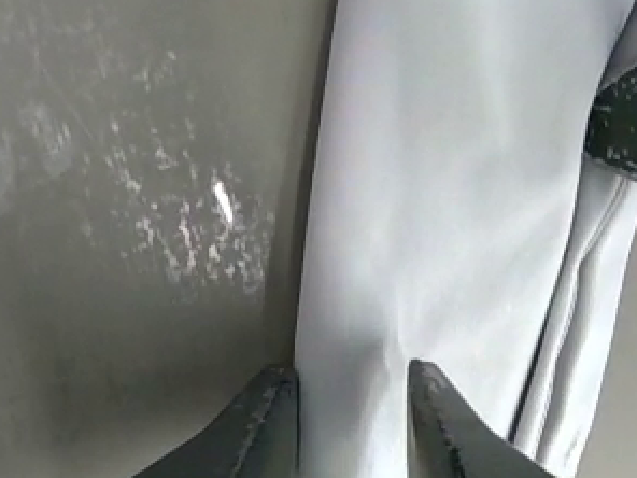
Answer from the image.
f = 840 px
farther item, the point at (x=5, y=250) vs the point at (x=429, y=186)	point at (x=429, y=186)
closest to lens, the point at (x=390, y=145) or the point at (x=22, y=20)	point at (x=22, y=20)
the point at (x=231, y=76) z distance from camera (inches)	5
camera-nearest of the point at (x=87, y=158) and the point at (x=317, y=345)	point at (x=87, y=158)
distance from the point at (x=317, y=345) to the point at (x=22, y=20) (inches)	3
